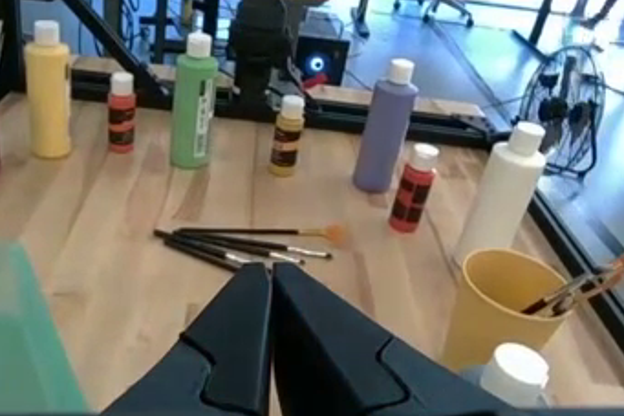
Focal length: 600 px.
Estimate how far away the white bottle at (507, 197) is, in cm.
54.3
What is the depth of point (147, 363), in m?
0.476
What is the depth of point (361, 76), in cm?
349.2
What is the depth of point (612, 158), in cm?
298.0
